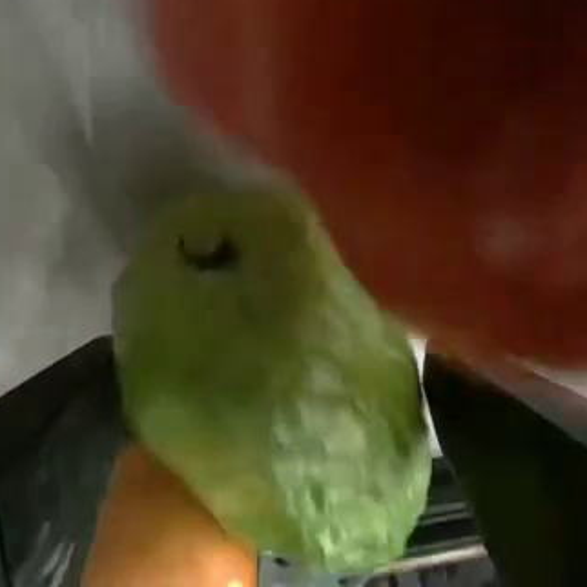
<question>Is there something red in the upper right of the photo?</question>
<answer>Yes, there is.</answer>
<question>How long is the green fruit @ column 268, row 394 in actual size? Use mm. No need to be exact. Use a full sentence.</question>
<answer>Taking its longest dimension, the green fruit @ column 268, row 394 measures about 71 millimeters.</answer>
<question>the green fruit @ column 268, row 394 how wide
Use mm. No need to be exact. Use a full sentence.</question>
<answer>The true width of the green fruit @ column 268, row 394 is 43 millimeters.</answer>
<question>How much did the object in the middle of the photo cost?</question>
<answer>Can't tell from the photo.</answer>
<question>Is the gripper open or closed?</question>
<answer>The gripper is open, with its two dark jaws apart.</answer>
